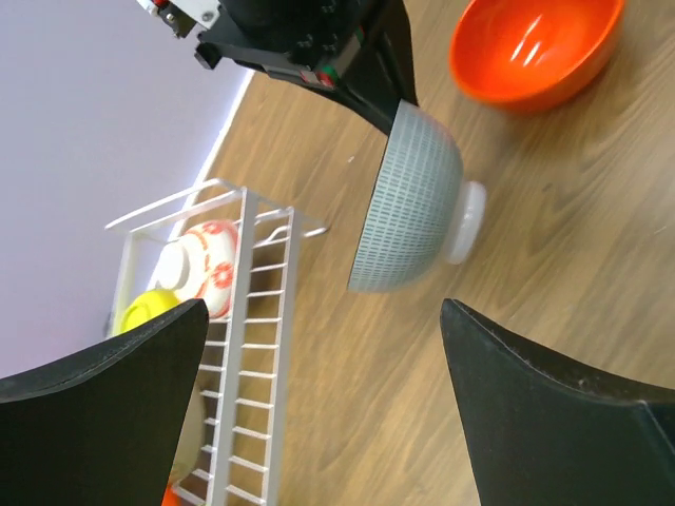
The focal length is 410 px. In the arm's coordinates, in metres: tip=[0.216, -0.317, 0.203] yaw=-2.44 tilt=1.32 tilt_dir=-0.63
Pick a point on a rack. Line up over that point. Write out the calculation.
Rack: pixel (251, 474)
Where the gripper would land: (519, 354)
Error right in the image: about -0.294 m
Error up in the image: about -0.101 m
Image right, in the arm's axes = (cos(yaw), sin(yaw)) = (cos(-2.44), sin(-2.44)) = (-0.764, -0.645)
Image up, in the arm's axes = (-sin(yaw), cos(yaw)) = (0.645, -0.764)
Move = error right * image right + error up * image up = -0.294 * (-0.764, -0.645) + (-0.101) * (0.645, -0.764) = (0.159, 0.267) m
New position = tip + move = (0.216, -0.317) + (0.159, 0.267) = (0.375, -0.050) m
Length of the move = sqrt(0.159^2 + 0.267^2) = 0.311 m
Already lined up (within 0.02 m)? 0.311 >= 0.02, so no
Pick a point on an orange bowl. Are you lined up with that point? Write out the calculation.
Orange bowl: pixel (523, 55)
Where the gripper would land: (519, 354)
Error right in the image: about 0.046 m
Error up in the image: about 0.211 m
Image right, in the arm's axes = (cos(yaw), sin(yaw)) = (cos(-2.44), sin(-2.44)) = (-0.764, -0.645)
Image up, in the arm's axes = (-sin(yaw), cos(yaw)) = (0.645, -0.764)
Move = error right * image right + error up * image up = 0.046 * (-0.764, -0.645) + 0.211 * (0.645, -0.764) = (0.101, -0.191) m
New position = tip + move = (0.216, -0.317) + (0.101, -0.191) = (0.317, -0.508) m
Length of the move = sqrt(0.101^2 + (-0.191)^2) = 0.216 m
Lined up (within 0.02 m)? 0.216 >= 0.02, so no
